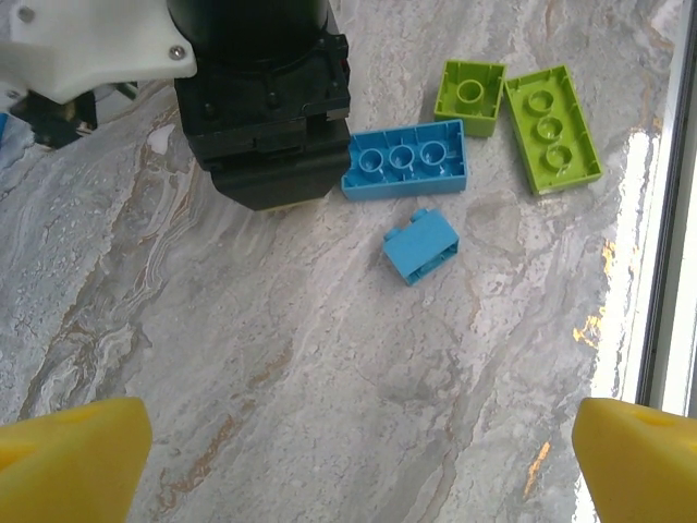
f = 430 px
<question>how far left or right do the fingers have to go to be in line with the small blue brick near (422, 245)
(Unit: m) No need to be exact.</question>
<answer>Right 0.03m</answer>
<question>So is the long blue brick near (405, 163) left of the fingers, or right of them?</question>
<answer>Right</answer>
<question>Which vertical adjustment, up or down in the camera picture, aims the jaws straight at the long lime brick near (550, 130)?</question>
<answer>Up</answer>
<question>Which direction and how far sideways to align the fingertips with the small lime brick near (471, 97)? (Unit: m) No need to be exact.</question>
<answer>Right 0.06m</answer>
<question>gripper has to go left to reach the long lime brick near (550, 130)?</question>
<answer>Nope</answer>
